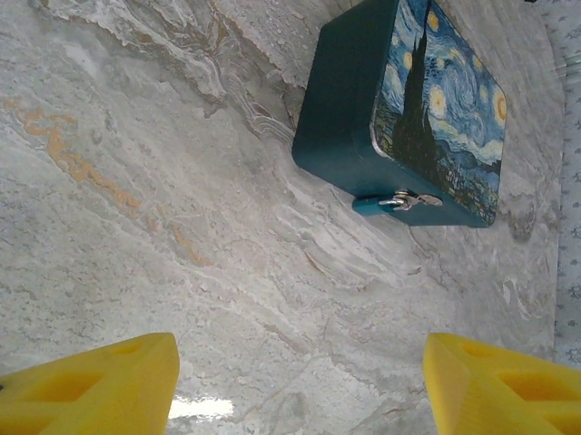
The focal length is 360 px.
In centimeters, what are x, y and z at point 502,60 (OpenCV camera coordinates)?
(30.2, -23.0, 51.3)

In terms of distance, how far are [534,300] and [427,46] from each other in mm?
514

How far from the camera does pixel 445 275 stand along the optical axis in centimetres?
39.1

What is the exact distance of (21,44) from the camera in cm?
15.9

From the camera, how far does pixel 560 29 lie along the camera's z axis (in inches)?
26.86

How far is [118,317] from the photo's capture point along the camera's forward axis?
0.181 metres

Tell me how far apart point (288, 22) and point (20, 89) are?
17.6 cm

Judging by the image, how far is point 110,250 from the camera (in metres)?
0.180

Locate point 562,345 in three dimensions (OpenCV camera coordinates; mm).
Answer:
(504, 241, 664)

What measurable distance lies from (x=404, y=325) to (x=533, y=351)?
37.1cm

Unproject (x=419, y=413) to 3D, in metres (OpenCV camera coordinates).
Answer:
(0.125, 0.197, 0.354)

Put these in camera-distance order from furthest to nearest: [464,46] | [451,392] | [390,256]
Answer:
[390,256]
[464,46]
[451,392]

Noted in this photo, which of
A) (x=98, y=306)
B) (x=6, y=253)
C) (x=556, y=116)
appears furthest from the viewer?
(x=556, y=116)

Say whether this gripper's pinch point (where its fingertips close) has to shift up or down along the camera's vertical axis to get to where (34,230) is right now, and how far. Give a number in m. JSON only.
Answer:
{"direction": "up", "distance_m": 0.029}

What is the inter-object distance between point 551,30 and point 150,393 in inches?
34.71

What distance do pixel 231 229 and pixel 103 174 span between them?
7.9cm

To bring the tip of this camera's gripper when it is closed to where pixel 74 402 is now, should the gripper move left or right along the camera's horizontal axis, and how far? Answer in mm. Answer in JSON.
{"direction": "left", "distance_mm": 38}

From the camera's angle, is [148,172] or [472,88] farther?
[472,88]

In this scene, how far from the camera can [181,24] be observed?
0.206 m

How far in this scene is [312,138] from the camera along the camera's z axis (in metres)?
0.240

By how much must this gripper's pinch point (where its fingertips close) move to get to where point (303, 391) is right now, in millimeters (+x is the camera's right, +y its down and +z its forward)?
(5, 92, 166)

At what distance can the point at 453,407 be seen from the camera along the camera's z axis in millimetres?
76

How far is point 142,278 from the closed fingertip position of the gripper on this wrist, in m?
0.127

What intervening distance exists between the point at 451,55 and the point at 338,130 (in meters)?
0.115

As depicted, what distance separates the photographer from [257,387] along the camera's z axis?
0.233m

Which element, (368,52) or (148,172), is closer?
(148,172)

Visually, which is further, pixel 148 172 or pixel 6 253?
pixel 148 172
